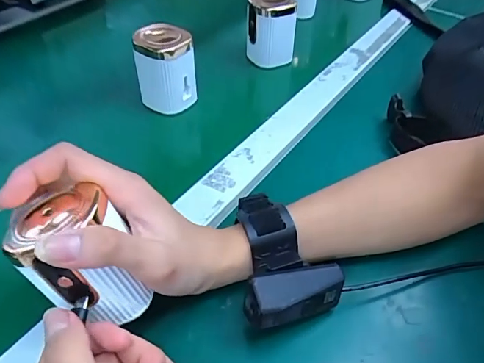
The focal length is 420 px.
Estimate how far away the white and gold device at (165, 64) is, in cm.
45.3
